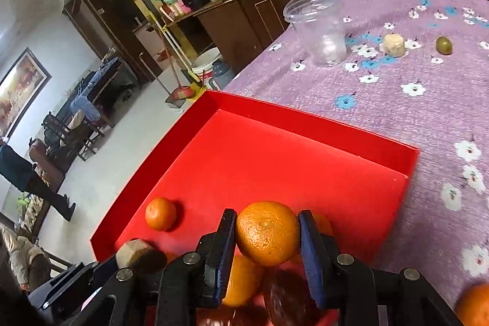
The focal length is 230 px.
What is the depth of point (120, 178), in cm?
187.6
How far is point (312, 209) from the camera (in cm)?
16.5
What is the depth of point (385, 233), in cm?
13.1
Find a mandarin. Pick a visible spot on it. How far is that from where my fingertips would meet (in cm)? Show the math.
Where the fingertips would meet: at (267, 219), depth: about 12.9 cm
Mandarin: at (268, 233), depth: about 10.0 cm
Forward = object depth - fingertip depth = 10.0 - 12.9 = -2.9 cm
Right of the fingertips: about 0.0 cm
Down from the fingertips: about -0.1 cm
Straight-line distance = sqrt(forward^2 + right^2 + down^2) = sqrt((-2.9)^2 + 0.0^2 + (-0.1)^2) = 2.9 cm
